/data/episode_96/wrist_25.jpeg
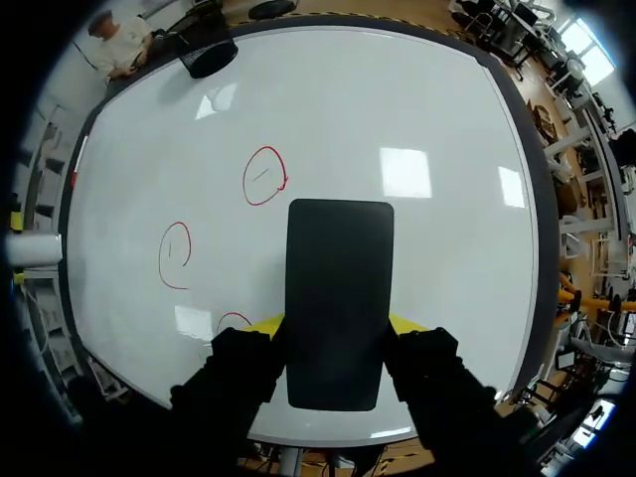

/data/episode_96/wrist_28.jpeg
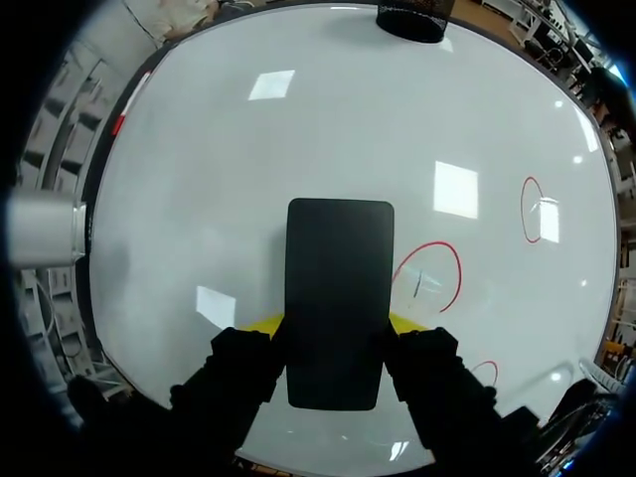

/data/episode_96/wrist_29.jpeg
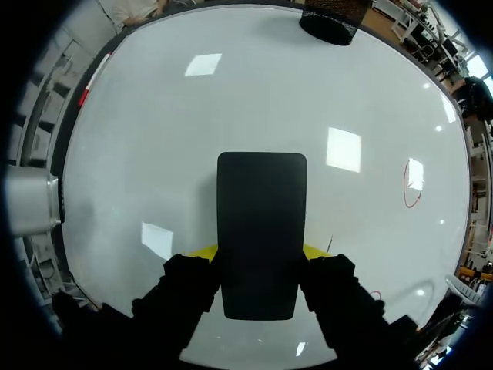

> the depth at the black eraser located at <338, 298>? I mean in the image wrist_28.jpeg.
8.9 cm
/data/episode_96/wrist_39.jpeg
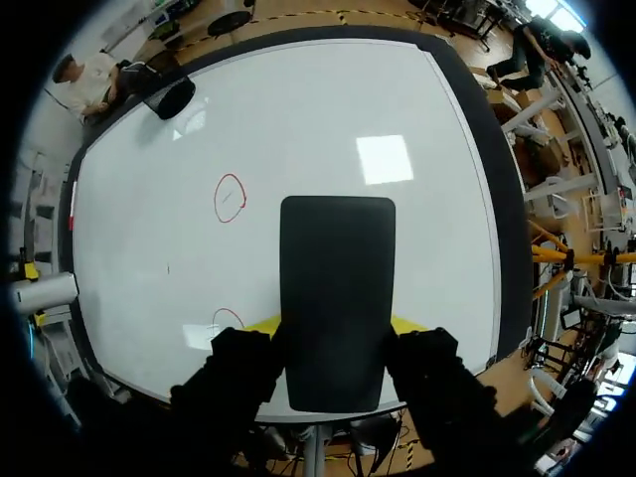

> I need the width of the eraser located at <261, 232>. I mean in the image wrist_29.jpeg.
5.1 cm
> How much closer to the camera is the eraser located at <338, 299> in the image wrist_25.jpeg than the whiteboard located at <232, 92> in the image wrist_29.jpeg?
6.9 cm
